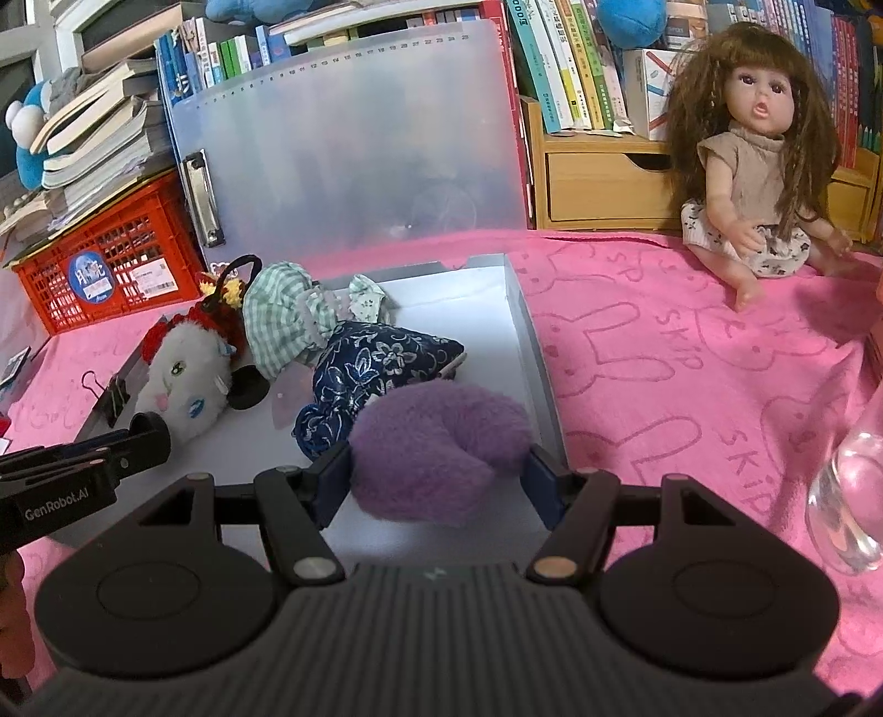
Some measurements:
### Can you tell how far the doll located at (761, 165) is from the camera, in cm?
23.7 cm

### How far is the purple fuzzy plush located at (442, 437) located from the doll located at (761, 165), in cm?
34.3 cm

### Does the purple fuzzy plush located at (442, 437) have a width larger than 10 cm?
no

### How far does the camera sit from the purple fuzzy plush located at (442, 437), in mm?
129 mm

